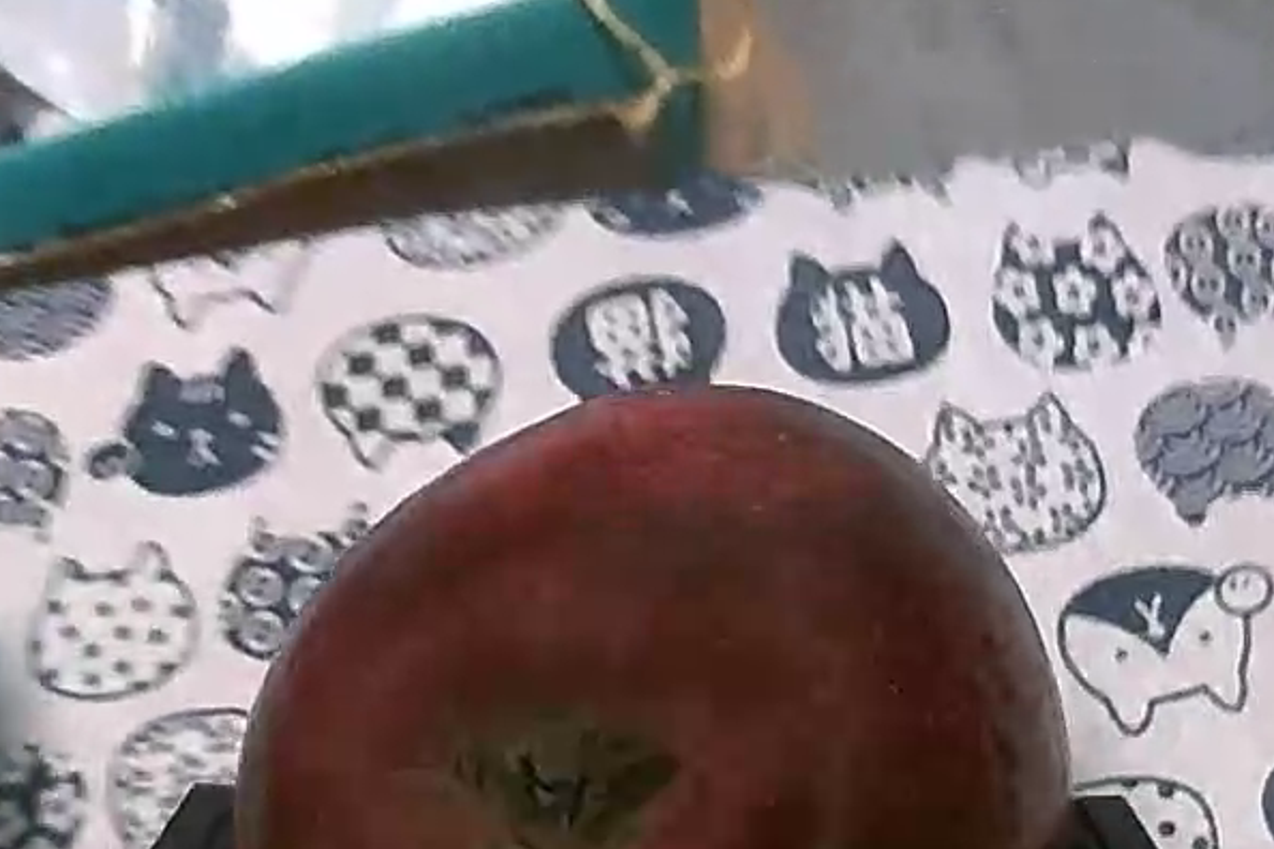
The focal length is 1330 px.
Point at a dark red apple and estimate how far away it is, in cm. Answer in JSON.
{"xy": [657, 770], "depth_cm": 8.8}
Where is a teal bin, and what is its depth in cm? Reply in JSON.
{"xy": [537, 54], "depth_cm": 42.7}
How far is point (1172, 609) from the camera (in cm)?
26.9
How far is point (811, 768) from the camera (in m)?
0.088
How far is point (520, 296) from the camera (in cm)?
30.6
